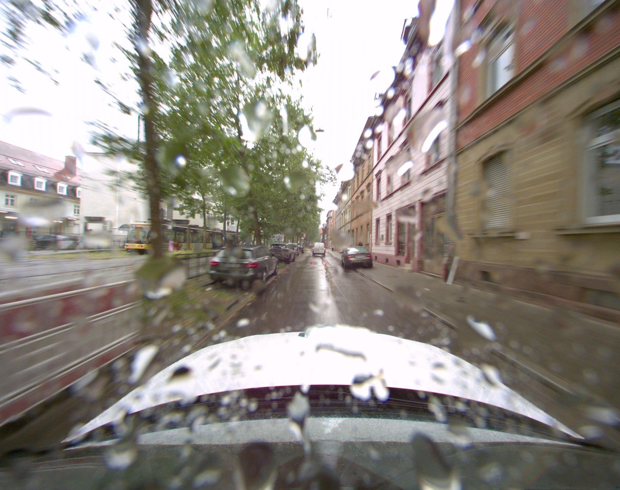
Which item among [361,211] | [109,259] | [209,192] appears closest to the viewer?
[209,192]

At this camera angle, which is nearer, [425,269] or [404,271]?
[425,269]

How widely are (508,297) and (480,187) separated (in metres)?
3.35

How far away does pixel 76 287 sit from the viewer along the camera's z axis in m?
2.48

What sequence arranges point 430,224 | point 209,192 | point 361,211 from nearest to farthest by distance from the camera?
point 209,192
point 430,224
point 361,211

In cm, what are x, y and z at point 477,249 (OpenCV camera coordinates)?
(500, 18, 710)

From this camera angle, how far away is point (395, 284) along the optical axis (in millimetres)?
8587

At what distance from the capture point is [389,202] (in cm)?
1571

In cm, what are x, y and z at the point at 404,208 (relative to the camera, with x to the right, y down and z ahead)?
(511, -195, 1320)

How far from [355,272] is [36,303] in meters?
11.4

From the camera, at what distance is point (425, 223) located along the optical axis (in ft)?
35.8

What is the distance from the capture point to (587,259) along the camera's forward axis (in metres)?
4.28

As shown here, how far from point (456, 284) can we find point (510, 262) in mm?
2161

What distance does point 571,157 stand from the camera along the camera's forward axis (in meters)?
4.57

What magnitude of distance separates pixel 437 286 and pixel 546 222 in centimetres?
335

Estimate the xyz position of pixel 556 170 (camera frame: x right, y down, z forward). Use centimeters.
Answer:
(501, -148, 479)

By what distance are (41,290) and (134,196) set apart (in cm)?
3866

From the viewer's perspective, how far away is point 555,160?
4.87 metres

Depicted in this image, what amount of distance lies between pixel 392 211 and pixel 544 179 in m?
10.1

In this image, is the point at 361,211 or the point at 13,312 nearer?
the point at 13,312

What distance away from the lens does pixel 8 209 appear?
128 ft

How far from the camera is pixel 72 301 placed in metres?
2.27

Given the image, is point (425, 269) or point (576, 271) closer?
point (576, 271)
